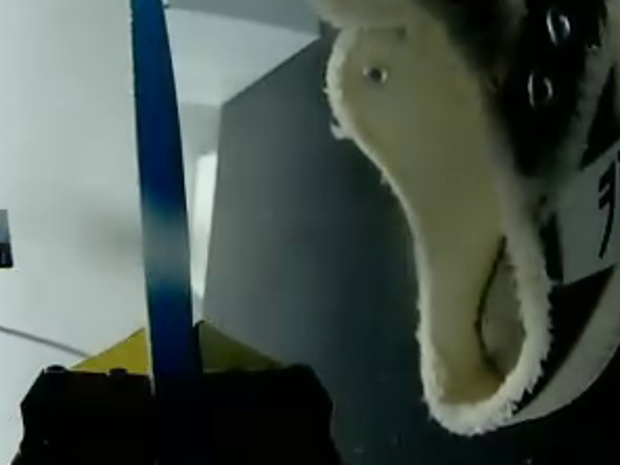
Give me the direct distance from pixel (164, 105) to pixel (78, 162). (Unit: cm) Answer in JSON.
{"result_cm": 140.8}
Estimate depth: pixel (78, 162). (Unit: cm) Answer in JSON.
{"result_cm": 128.4}
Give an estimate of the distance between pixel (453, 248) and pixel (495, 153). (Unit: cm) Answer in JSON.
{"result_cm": 8.4}
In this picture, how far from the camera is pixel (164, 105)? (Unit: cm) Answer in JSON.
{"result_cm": 8.7}
